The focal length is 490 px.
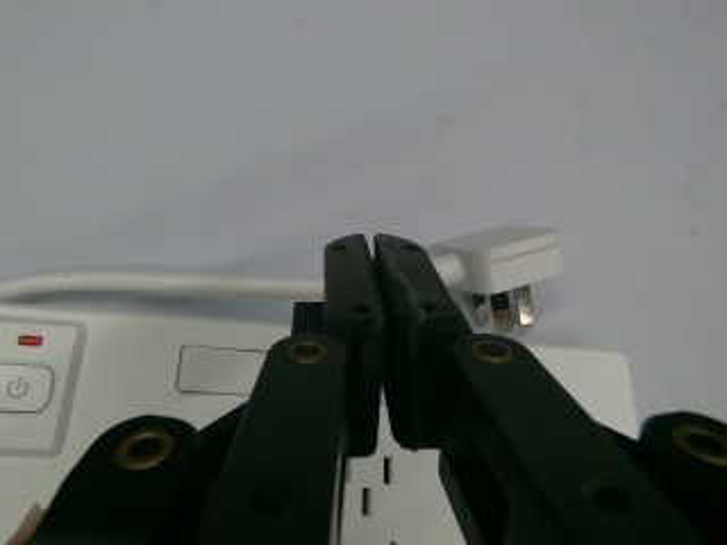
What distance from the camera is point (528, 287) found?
189 millimetres

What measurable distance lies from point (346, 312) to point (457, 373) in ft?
0.067

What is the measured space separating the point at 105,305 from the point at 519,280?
0.146 meters

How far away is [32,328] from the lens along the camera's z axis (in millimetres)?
141

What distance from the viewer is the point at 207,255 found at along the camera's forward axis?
18.6 centimetres

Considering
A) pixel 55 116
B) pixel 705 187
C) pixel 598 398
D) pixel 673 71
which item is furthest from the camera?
pixel 673 71

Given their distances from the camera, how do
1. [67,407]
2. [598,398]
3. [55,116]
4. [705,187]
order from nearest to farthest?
[67,407] < [598,398] < [55,116] < [705,187]

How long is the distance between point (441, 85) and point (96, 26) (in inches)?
6.17

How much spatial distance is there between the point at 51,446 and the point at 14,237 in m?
0.085

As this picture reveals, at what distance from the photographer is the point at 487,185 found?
0.218 m

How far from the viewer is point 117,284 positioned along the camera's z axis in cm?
16.5

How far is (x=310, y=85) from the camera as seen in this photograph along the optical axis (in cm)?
21.9

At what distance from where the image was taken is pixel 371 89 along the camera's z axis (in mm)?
224

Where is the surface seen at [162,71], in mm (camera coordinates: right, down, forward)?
(-87, -87, 208)

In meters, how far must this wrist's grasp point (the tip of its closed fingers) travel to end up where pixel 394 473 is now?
0.070

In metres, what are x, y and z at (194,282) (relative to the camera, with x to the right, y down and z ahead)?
(-0.058, 0.003, 0.165)

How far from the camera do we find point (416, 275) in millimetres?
93

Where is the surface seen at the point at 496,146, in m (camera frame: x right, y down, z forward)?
(0.059, -0.057, 0.225)

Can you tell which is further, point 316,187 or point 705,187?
point 705,187

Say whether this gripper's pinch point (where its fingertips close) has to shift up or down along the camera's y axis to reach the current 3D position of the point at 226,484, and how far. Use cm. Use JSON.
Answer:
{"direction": "down", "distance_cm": 2.0}

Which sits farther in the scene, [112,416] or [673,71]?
[673,71]

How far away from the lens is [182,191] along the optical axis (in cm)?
19.2

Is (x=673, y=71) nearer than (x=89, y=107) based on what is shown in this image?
No

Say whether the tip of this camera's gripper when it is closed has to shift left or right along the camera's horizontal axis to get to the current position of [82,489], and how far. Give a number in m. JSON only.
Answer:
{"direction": "left", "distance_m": 0.034}

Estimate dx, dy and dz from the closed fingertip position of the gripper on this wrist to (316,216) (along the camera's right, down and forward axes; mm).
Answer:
(-23, -25, 87)

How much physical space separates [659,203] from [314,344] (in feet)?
0.705

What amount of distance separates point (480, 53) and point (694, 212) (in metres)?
0.123
